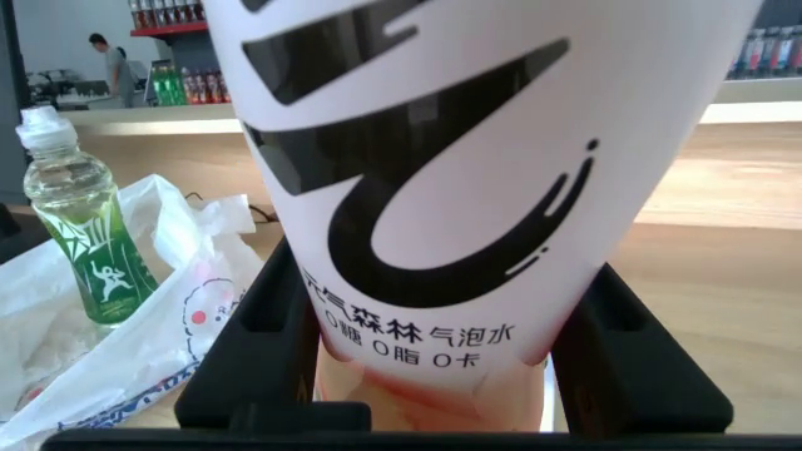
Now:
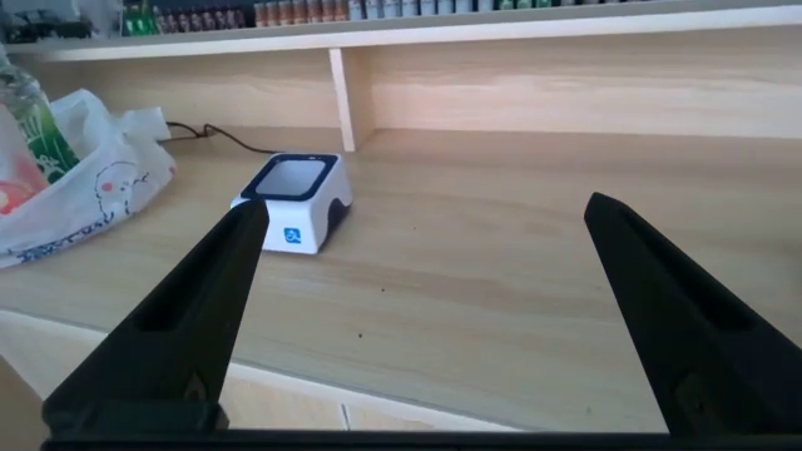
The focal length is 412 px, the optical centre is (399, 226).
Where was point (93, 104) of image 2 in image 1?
[168, 193]
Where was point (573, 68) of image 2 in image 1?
[771, 152]
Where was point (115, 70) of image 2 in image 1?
[173, 143]
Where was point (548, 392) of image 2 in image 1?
out of view
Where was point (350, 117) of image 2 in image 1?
hidden
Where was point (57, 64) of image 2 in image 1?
[104, 135]
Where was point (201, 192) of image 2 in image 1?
hidden
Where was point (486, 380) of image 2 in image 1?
out of view
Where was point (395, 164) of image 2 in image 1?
hidden
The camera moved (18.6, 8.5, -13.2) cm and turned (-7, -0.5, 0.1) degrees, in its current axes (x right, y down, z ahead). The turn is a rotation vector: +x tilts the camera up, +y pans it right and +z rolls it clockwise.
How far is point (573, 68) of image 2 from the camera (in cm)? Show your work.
In image 1: (771, 152)
Lens distortion: small
Without the rotation = (771, 152) rotated by (7, 0.5, -0.1) degrees = (789, 97)
Disparity in x = 789 - 573 = 216 px
Pixels from centre = 789 - 399 = 390 px
Depth = (focal length * move right - pixels from centre * move ahead) / disparity = (412 * 18.6 - 390 * (-13.2)) / 216 = (7663.2 - (-5148)) / 216 = 12811.2 / 216 = 59.3 cm
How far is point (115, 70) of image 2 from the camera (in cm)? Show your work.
In image 1: (173, 143)
Lens distortion: small
Without the rotation = (173, 143) rotated by (7, 0.5, -0.1) degrees = (170, 90)
Disparity in x = 170 - 115 = 55 px
Pixels from centre = 170 - 399 = -229 px
Depth = (focal length * move right - pixels from centre * move ahead) / disparity = (412 * 18.6 - (-229) * (-13.2)) / 55 = (7663.2 - 3022.8) / 55 = 4640.4 / 55 = 84.4 cm
